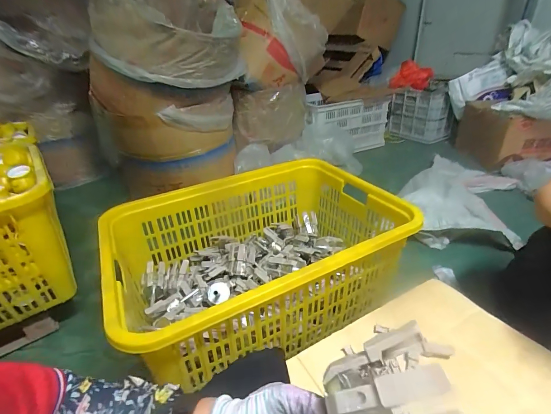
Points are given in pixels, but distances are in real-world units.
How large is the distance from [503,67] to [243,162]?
6.315ft

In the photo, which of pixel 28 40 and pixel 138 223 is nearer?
pixel 138 223

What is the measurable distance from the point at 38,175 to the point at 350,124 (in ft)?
6.118

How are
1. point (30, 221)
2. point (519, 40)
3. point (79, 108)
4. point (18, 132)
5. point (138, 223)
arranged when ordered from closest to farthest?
point (30, 221) → point (138, 223) → point (18, 132) → point (79, 108) → point (519, 40)

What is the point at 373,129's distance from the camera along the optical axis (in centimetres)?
225.2

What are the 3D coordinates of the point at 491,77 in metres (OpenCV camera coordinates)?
(1.475, -0.887, 2.069)

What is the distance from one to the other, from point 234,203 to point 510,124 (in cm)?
175.0

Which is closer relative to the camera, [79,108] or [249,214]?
[249,214]

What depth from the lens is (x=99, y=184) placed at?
1865 millimetres

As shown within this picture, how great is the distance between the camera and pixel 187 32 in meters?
1.054

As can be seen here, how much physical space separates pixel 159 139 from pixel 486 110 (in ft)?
6.610

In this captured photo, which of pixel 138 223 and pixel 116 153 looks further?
pixel 116 153

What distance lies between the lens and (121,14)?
104.4cm

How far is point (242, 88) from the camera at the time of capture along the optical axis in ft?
5.184

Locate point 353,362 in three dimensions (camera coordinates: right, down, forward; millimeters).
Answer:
(71, 141, 274)

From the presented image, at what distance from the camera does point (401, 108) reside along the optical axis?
2402mm

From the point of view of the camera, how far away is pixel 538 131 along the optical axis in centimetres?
173.0

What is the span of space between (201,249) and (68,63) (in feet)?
3.598

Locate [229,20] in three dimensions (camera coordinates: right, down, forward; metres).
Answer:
(-0.208, -0.838, 1.358)

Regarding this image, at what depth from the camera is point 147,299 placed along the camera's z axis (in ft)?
3.137

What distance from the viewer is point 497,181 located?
1689mm

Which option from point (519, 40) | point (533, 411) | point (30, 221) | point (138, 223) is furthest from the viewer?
point (519, 40)

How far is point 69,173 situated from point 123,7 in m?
1.189
